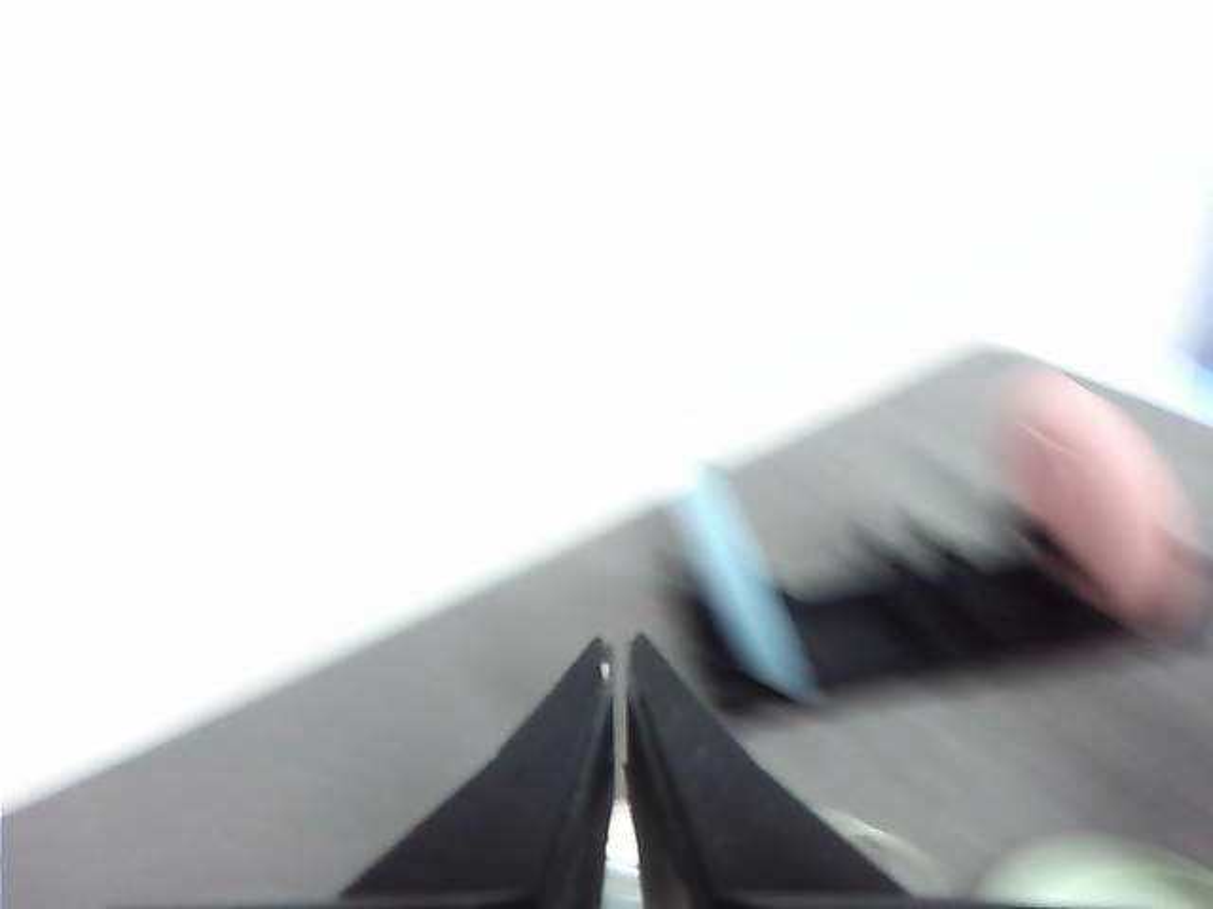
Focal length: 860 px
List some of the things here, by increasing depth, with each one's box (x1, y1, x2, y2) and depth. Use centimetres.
light blue object: [675, 468, 821, 703], 59.2 cm
pink object: [1001, 367, 1202, 627], 63.0 cm

